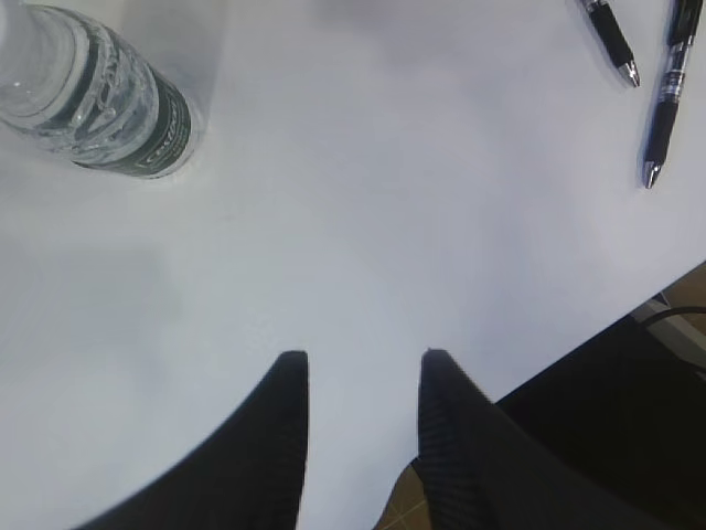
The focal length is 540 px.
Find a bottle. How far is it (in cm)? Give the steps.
Position in the image: (79, 93)
Endpoints: (60, 155), (115, 33)
Size in pixels = sqrt((115 - 60)^2 + (155 - 33)^2) = 134 px
Actual size ≈ 5.7 cm
Distance from the camera = focal length * actual size / size in pixels = 540 * 5.7 / 134 = 23.0 cm
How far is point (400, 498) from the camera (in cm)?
35.9
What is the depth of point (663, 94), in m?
0.343
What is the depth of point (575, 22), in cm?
34.7
